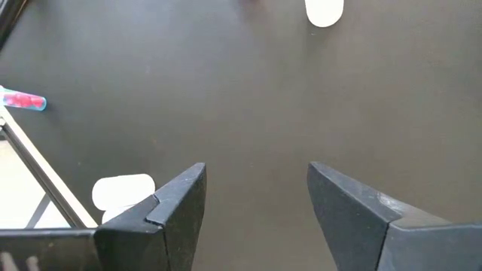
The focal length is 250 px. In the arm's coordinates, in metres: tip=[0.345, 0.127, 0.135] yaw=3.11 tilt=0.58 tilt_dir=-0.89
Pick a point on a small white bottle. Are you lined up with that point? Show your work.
Small white bottle: pixel (318, 11)
Where the gripper would land: (308, 164)
Gap right in the image ≈ 0.016 m
Gap up in the image ≈ 0.140 m
Image right, in the arm's axes = (cos(yaw), sin(yaw)) = (cos(3.11), sin(3.11)) = (-1.000, 0.032)
Image up, in the arm's axes = (-sin(yaw), cos(yaw)) = (-0.032, -1.000)
Move = gap right * image right + gap up * image up = 0.016 * (-1.000, 0.032) + 0.140 * (-0.032, -1.000) = (-0.020, -0.139) m
Target = tip + move = (0.345, 0.127) + (-0.020, -0.139) = (0.325, -0.012) m
Distance to move = sqrt((-0.020)^2 + (-0.139)^2) = 0.140 m
Lined up (within 0.02 m)? 0.140 >= 0.02, so no
